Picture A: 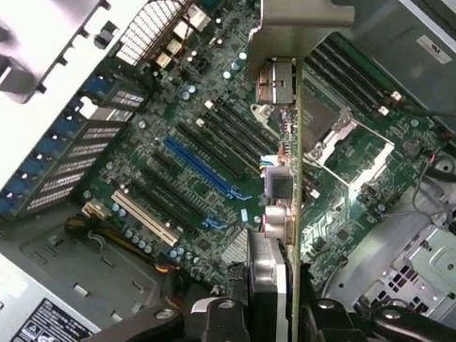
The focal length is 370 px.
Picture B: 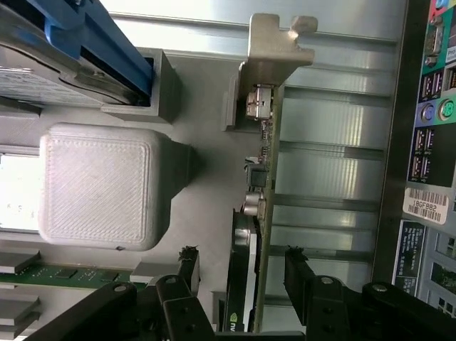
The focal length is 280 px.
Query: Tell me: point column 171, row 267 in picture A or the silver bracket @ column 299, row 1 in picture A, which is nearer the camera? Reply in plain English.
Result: Comparing point column 171, row 267 in picture A with the silver bracket @ column 299, row 1 in picture A, the nearer to the camera is the silver bracket @ column 299, row 1 in picture A.
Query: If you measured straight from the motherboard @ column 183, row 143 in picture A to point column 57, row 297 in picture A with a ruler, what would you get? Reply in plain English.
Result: The vector from the motherboard @ column 183, row 143 in picture A to point column 57, row 297 in picture A has a length of 195 mm.
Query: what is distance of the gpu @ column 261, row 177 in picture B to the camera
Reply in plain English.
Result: Looking through the camera, the gpu @ column 261, row 177 in picture B is about 130 mm away.
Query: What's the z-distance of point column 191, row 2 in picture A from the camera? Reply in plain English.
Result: Point column 191, row 2 in picture A has a depth from the camera of 366 mm.
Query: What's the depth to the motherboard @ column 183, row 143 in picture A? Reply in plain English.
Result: The motherboard @ column 183, row 143 in picture A has a depth from the camera of 412 mm.
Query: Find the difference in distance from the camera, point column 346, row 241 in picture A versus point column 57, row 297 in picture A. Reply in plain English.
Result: The extra depth of point column 346, row 241 in picture A over point column 57, row 297 in picture A is 134 mm.
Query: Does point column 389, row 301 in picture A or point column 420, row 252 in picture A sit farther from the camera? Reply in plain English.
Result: Of the two, point column 389, row 301 in picture A and point column 420, row 252 in picture A, the farther is point column 389, row 301 in picture A.
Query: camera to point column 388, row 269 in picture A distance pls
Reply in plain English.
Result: Point column 388, row 269 in picture A sits 434 mm from the camera.
